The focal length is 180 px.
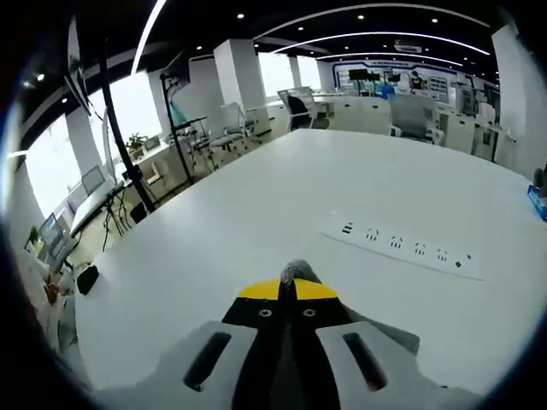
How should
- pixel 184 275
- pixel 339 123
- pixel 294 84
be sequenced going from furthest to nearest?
pixel 294 84
pixel 339 123
pixel 184 275

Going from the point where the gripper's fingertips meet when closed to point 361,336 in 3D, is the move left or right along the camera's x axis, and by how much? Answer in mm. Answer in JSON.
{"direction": "right", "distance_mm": 19}

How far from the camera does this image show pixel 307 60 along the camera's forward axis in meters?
5.21

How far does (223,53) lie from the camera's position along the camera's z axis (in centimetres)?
295.1

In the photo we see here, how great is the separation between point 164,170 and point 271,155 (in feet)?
8.93

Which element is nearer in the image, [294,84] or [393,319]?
[393,319]

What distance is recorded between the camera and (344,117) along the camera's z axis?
222.4cm

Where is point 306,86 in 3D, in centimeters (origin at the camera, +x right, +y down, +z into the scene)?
(34.5, -164.9, 225.5)

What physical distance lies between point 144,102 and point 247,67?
2519mm

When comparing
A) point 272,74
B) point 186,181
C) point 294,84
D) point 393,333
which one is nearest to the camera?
point 393,333

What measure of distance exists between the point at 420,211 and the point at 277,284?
0.31 metres

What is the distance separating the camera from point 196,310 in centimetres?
19.3

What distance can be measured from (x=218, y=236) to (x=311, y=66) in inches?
287.39

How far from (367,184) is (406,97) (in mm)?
1921

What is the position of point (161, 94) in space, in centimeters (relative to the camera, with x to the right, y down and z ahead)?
(-284.5, -248.3, 300.9)

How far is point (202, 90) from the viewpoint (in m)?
3.58

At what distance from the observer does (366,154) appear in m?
0.51

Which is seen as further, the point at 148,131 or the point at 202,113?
the point at 202,113

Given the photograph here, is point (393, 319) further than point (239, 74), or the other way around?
point (239, 74)

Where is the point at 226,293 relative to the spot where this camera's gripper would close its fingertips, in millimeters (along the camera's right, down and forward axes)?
(-89, 73, 87)

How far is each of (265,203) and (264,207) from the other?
11 mm

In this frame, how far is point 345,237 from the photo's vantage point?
0.26 meters

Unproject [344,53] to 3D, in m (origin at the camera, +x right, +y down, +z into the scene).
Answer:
(2.367, -5.578, 4.898)

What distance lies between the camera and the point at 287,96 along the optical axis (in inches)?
81.89

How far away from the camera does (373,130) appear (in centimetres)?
197.3

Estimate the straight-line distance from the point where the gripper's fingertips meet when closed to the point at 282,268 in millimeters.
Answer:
119

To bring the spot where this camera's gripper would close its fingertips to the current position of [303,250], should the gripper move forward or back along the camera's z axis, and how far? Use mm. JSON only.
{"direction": "forward", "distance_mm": 132}
